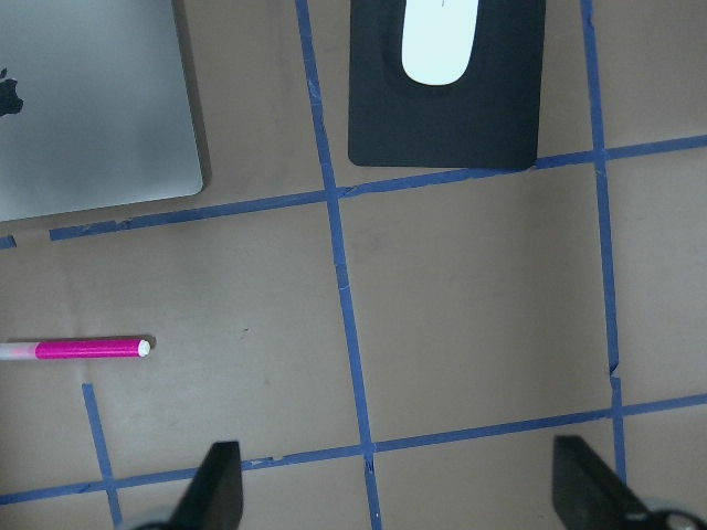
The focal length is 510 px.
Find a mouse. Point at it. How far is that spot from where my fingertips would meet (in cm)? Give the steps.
Where the fingertips would meet: at (394, 453), depth ≈ 16.0 cm
Mouse: at (440, 43), depth ≈ 42.3 cm
Forward = object depth - fingertip depth = 42.3 - 16.0 = 26.3 cm
Right of the fingertips ≈ 5.5 cm
Down from the fingertips ≈ -24.1 cm
Distance = sqrt(forward^2 + right^2 + down^2) = sqrt(26.3^2 + 5.5^2 + (-24.1)^2) = 36.1 cm
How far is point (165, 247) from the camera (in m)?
0.453
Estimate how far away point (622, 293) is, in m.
0.468
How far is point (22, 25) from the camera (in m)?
0.417
